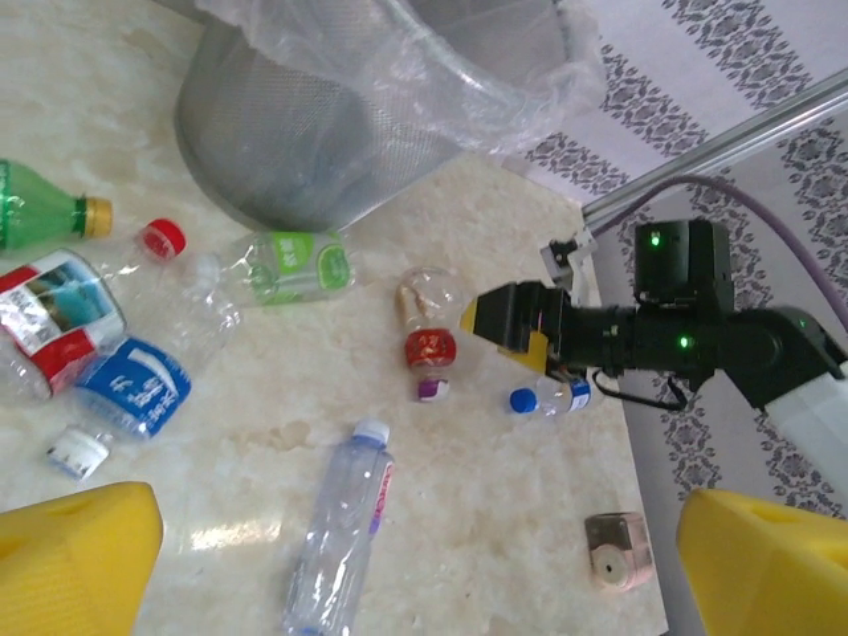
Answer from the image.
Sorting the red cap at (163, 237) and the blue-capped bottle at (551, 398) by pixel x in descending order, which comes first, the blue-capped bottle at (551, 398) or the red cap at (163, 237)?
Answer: the blue-capped bottle
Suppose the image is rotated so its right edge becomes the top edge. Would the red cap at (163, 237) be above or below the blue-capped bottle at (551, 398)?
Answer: below
